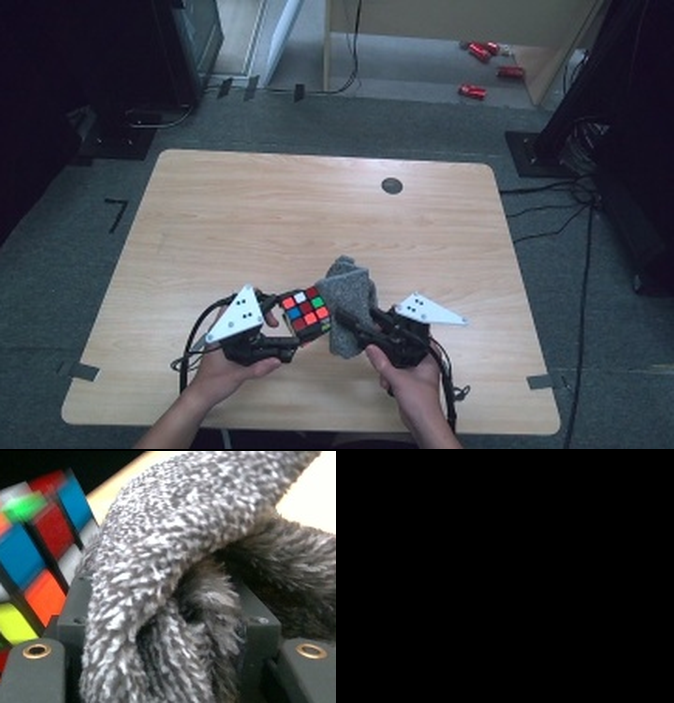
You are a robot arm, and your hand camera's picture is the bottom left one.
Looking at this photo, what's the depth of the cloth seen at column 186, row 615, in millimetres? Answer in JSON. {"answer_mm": 79}
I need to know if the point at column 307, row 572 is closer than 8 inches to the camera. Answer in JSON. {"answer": true}
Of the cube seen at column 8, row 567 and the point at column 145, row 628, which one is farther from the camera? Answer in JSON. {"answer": "cube seen at column 8, row 567"}
